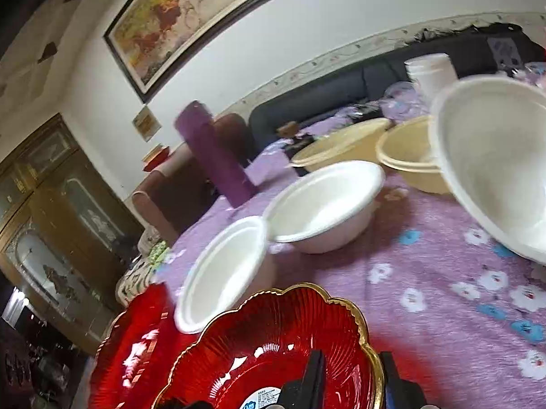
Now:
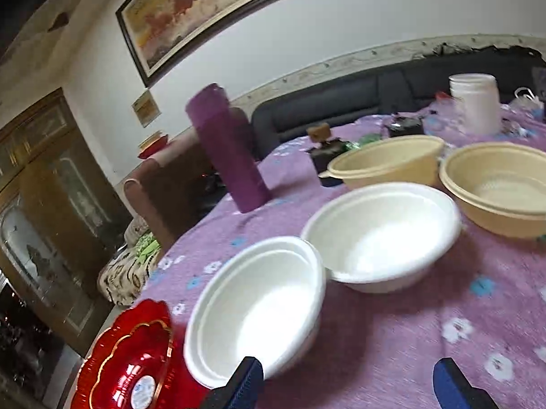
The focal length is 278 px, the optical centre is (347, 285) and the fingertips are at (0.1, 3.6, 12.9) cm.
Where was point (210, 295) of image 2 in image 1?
[197, 272]
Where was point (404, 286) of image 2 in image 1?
[339, 243]
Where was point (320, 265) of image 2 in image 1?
[266, 233]
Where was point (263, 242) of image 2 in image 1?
[234, 224]
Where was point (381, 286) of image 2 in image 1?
[318, 244]
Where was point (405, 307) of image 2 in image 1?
[342, 261]
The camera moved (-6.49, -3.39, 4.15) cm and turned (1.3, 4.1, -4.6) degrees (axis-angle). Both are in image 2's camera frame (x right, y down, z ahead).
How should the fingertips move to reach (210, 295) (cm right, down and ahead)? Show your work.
Same point in image 1: (197, 272)
Lens distortion: too large to triangulate
Depth ≈ 22.8 cm
Right of the camera ≈ -12.3 cm
Down from the camera ≈ 0.9 cm
From the fingertips = (right, down, depth) − fingertips = (-12.3, 0.9, 22.8) − (0.1, 3.6, 12.9) = (-12.4, -2.7, 9.9) cm
Would closing now pinch that exact spot? no
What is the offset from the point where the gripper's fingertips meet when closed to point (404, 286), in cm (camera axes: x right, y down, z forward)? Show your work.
Same point in image 1: (339, 243)
Lens distortion: small
Without the rotation = (339, 243) rotated by (-1.3, -4.1, 4.6) degrees = (322, 248)
Disparity in x = 322 − 404 = -82 px
Pixels from centre = 322 − 347 = -25 px
Depth = (focal length × move right − pixels from centre × move ahead) / disparity = (278 × (-6.49) − (-25) × 4.15) / (-82) = (-1804.22 − (-103.75)) / (-82) = -1700.47 / (-82) = 20.7 cm
Right of the camera = (x − centre x) × depth / focal length = (404 − 347) × 20.7 / 278 = 4.2 cm
Down from the camera = (y − centre y) × depth / focal length = (286 − 285) × 20.7 / 278 = 0.1 cm
From the fingertips = (right, down, depth) − fingertips = (4.2, 0.1, 20.7) − (0.1, 3.6, 12.9) = (4.1, -3.5, 7.8) cm
Would closing now pinch that exact spot? no
